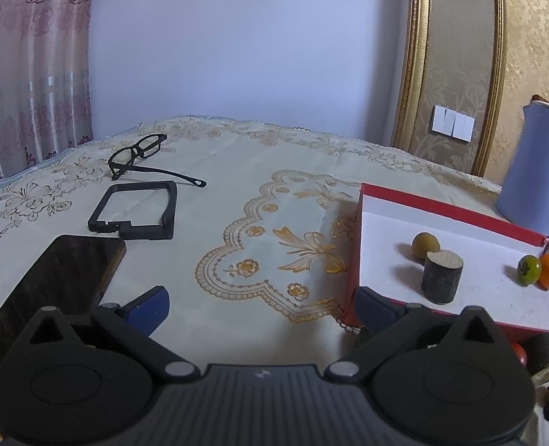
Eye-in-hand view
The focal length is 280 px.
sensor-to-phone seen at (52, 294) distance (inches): 5.9
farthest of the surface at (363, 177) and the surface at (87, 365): surface at (363, 177)
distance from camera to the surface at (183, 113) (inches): 37.6
